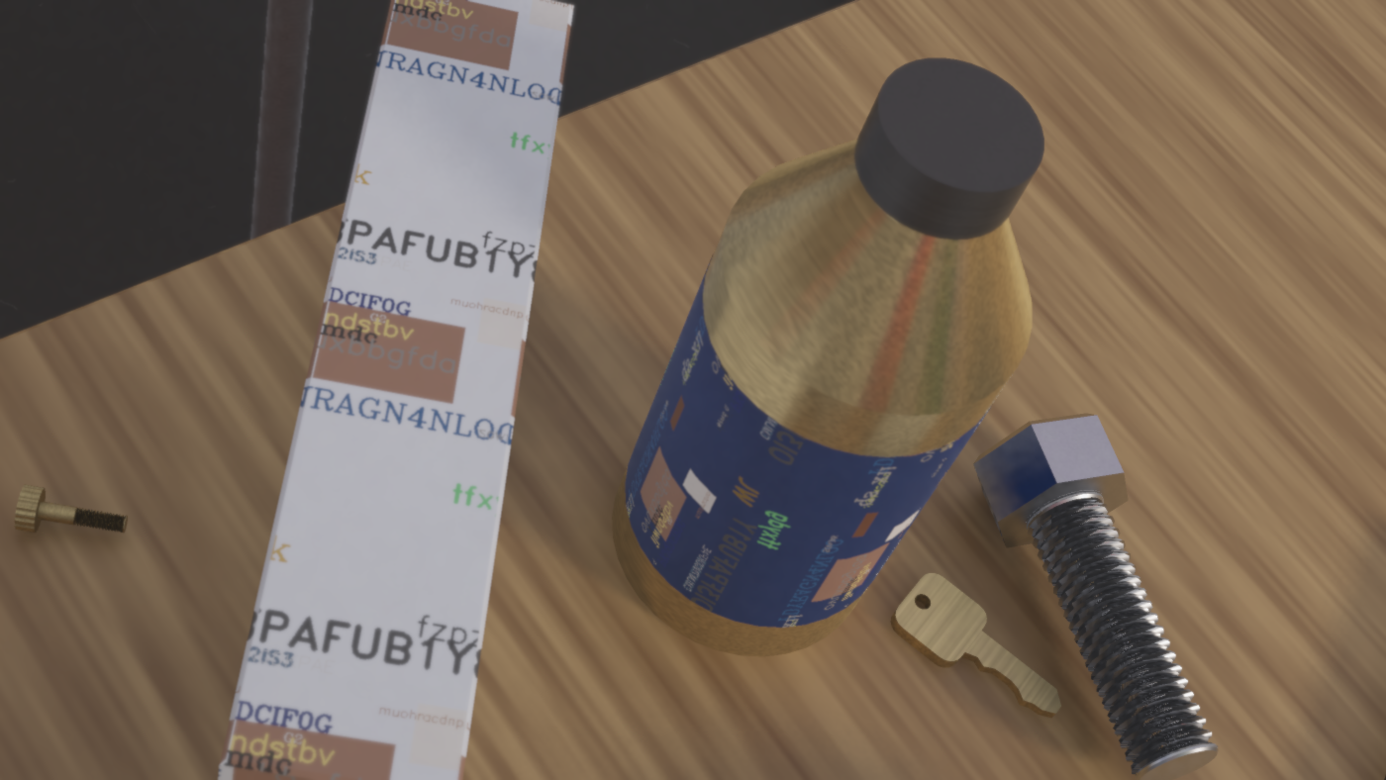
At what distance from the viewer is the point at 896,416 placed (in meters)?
0.336

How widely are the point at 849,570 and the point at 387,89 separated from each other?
136mm

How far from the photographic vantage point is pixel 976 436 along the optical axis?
1.532ft

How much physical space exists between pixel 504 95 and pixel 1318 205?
0.280 meters

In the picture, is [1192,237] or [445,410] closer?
[445,410]

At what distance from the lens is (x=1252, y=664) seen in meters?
0.449

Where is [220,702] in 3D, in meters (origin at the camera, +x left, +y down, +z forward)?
(0.097, 0.064, 0.382)

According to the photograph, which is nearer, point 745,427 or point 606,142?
point 745,427

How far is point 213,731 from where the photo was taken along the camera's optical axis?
0.378m

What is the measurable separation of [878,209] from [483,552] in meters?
0.090

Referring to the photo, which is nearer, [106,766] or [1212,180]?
[106,766]

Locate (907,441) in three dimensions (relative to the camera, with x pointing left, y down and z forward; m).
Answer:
(-0.040, 0.010, 0.345)

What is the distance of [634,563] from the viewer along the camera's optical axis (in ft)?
1.360

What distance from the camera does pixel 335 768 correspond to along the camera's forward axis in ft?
0.943

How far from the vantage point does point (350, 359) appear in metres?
0.329

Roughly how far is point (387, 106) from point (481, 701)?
12.7cm

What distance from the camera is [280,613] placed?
0.299 meters

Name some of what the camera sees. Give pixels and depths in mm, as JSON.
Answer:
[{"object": "key", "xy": [965, 638], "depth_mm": 429}, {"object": "bolt", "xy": [59, 513], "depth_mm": 390}]
